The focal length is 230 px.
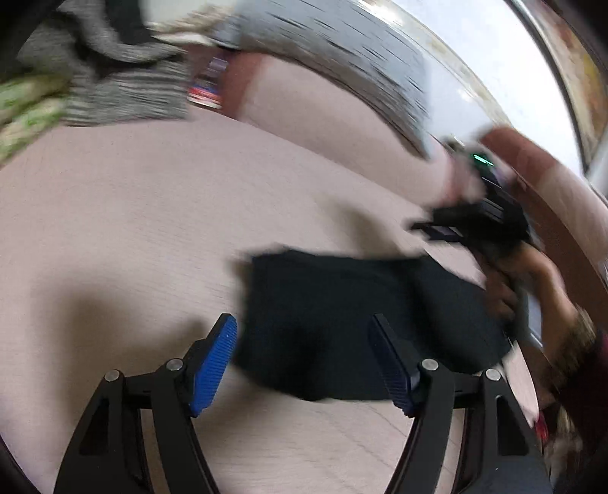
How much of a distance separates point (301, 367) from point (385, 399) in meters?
0.086

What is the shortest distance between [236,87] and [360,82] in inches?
11.51

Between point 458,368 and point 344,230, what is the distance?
0.241 metres

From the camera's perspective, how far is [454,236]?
260 mm

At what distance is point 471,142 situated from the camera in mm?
771

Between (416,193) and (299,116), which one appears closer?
(299,116)

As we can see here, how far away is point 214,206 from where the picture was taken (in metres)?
0.225

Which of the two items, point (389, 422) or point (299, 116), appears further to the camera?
point (299, 116)

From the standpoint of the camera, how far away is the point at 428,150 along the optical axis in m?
0.535

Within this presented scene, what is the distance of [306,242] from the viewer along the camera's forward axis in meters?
0.257

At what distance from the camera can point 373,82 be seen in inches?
16.88

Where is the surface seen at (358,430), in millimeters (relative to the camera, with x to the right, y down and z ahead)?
(41, 130, 134)

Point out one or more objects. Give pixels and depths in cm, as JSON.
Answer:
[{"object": "pale pink sofa seat", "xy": [133, 228], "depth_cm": 15.9}, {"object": "black pants", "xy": [342, 323], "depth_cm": 19.1}]

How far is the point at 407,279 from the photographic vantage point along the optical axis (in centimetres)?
28.0

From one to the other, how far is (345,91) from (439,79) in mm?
525

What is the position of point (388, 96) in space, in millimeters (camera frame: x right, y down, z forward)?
(212, -390, 449)

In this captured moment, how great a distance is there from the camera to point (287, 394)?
136 mm

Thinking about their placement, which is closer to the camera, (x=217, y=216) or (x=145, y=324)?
(x=145, y=324)
